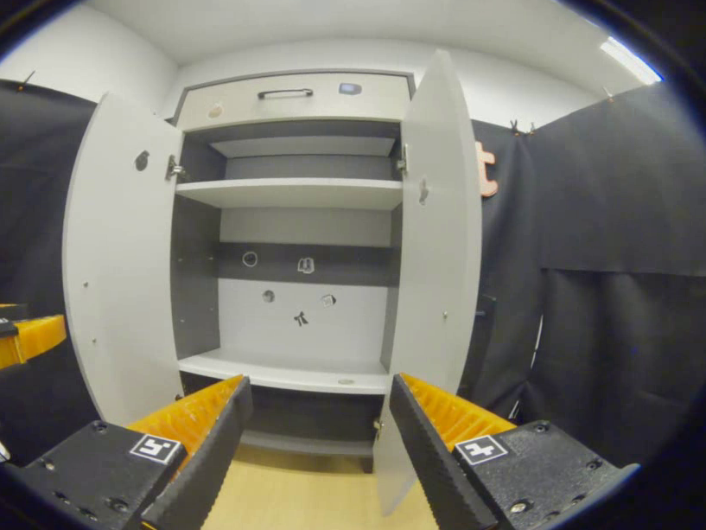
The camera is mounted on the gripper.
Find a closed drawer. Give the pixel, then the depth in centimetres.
(291, 96), 47 cm
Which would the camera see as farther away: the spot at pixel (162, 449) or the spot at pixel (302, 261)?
The spot at pixel (302, 261).
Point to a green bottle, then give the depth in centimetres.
Not visible.
